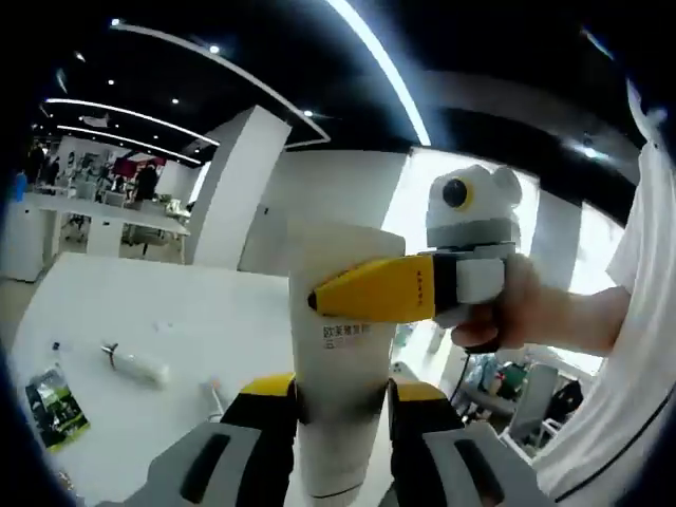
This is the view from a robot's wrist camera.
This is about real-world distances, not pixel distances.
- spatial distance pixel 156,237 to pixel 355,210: 2.8 m.
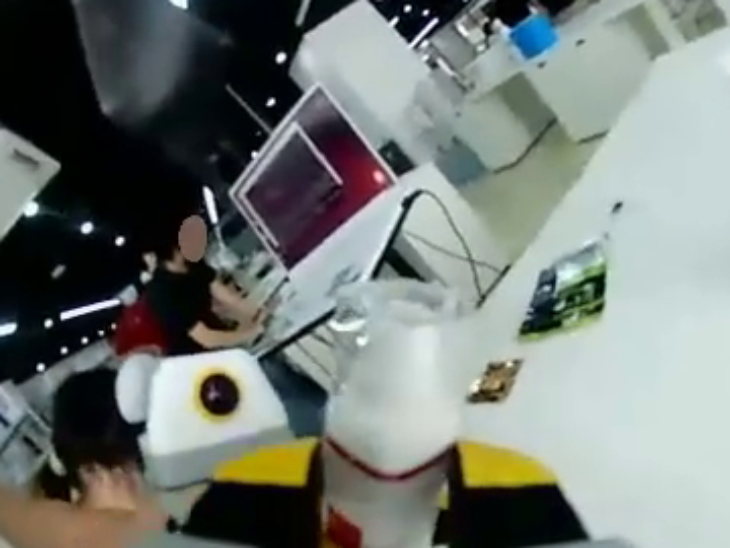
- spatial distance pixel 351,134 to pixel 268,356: 0.4 m.
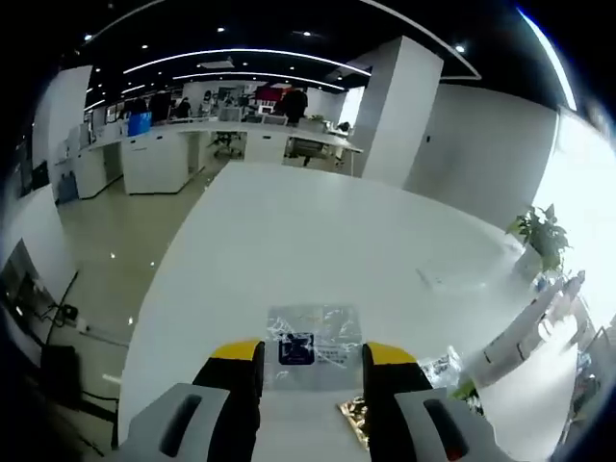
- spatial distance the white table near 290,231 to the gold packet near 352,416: 0.3 m.
